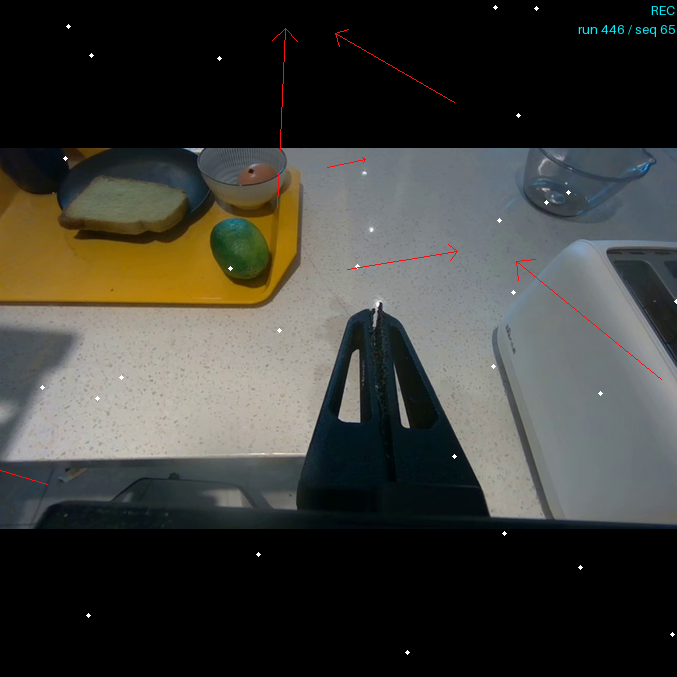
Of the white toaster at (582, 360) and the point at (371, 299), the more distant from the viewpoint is the point at (371, 299).
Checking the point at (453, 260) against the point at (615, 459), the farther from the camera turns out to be the point at (453, 260).
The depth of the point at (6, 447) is 0.300 m.
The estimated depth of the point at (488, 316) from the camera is 0.417 m.
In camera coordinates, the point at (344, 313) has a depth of 0.400 m.
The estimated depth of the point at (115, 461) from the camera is 0.303 m.
